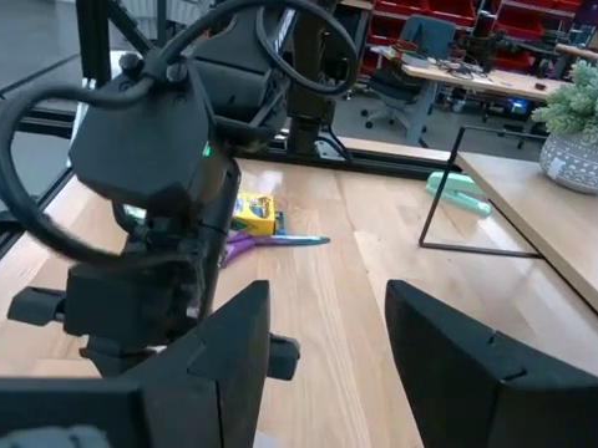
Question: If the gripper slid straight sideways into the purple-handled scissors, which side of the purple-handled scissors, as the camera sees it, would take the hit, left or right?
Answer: right

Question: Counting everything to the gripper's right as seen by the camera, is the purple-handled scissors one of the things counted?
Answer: no

